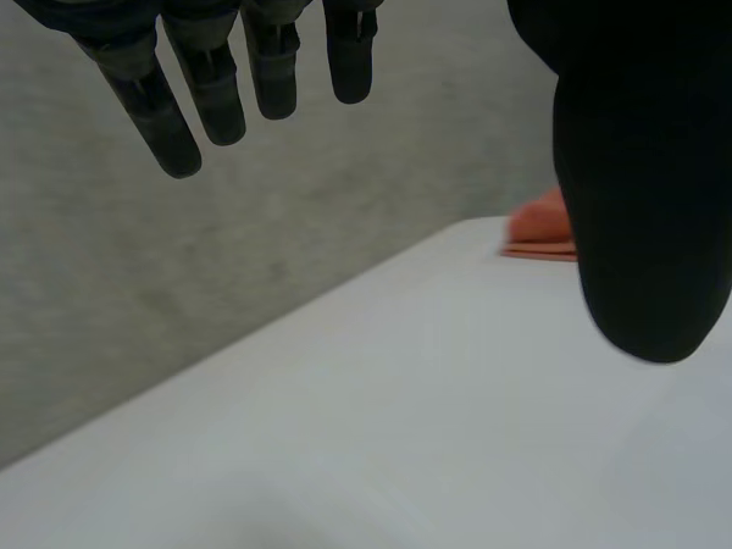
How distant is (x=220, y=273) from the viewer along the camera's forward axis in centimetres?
69.4

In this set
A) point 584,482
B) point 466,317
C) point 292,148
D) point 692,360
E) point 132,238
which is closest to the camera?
point 584,482

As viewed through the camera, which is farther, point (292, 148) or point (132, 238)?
point (292, 148)

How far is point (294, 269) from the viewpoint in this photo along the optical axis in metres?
0.771

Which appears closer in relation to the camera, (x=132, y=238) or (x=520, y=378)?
(x=520, y=378)

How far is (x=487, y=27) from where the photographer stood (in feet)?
3.401

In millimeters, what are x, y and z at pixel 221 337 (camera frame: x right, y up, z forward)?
(-212, -92, 699)

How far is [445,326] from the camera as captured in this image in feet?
1.735

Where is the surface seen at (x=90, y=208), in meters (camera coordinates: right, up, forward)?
(-0.340, 0.082, 0.588)

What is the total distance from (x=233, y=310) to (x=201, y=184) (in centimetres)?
18.6

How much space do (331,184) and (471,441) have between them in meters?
0.557

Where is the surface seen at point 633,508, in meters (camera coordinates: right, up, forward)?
(0.142, -0.124, 0.250)

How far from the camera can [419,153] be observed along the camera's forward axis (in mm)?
931

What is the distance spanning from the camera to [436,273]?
714mm

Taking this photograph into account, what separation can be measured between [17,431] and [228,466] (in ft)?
1.075

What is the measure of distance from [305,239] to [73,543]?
51.1cm

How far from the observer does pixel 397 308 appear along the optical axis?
24.79 inches

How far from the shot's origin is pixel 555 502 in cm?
26.9

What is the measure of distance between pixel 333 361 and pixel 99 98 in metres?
0.435

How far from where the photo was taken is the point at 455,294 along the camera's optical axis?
61.1cm

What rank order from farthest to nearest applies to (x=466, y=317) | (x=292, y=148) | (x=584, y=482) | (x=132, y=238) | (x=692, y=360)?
(x=292, y=148), (x=132, y=238), (x=466, y=317), (x=692, y=360), (x=584, y=482)

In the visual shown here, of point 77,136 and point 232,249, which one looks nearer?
point 77,136

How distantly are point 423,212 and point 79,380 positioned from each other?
0.641 meters
